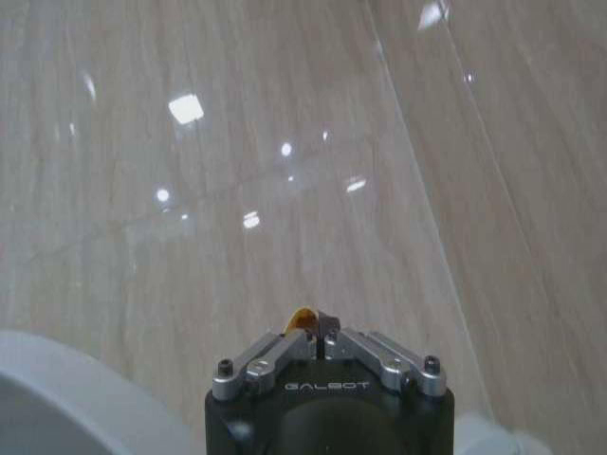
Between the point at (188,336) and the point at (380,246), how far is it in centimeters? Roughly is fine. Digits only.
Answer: 44
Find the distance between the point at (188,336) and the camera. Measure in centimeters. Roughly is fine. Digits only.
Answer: 66
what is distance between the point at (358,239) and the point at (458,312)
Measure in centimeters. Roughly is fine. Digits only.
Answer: 23
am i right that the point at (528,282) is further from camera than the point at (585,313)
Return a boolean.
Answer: True
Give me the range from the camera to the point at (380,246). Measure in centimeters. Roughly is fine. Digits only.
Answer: 67
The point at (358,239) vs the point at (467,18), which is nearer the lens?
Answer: point at (467,18)
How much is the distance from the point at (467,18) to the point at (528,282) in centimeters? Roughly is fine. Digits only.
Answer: 30
